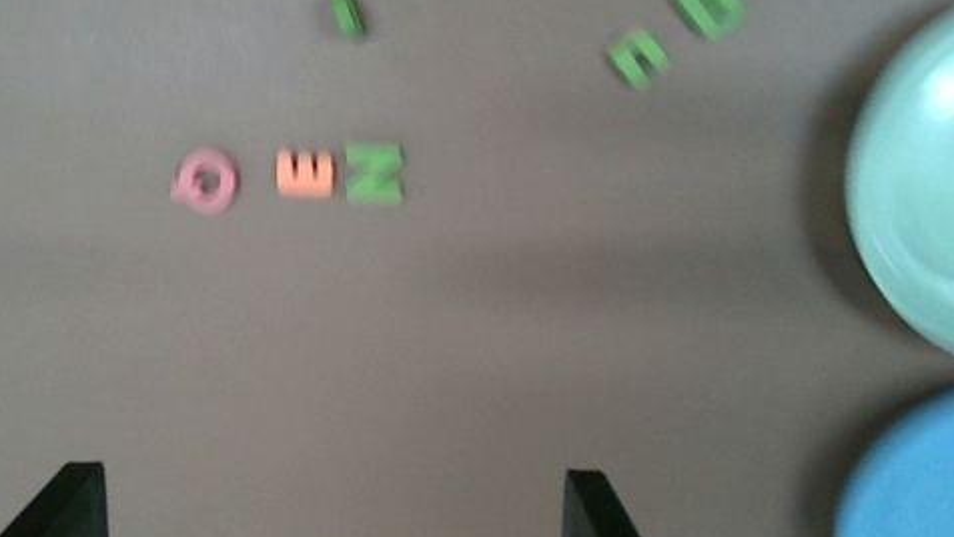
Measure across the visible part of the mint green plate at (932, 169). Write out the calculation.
Physical size ~ 17.1 cm
Opposite edges: (932, 23), (932, 341)
Size in the image = 341 - 23 = 318 px
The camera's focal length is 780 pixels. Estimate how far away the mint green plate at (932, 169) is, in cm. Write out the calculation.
Distance from the camera = focal length * physical size / size in the image = 780 * 17.1 / 318 = 41.9 cm
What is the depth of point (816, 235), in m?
0.440
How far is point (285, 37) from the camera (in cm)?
44.2
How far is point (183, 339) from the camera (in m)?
0.484
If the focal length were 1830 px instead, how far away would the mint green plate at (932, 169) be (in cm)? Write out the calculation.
Distance from the camera = focal length * physical size / size in the image = 1830 * 17.1 / 318 = 98.4 cm
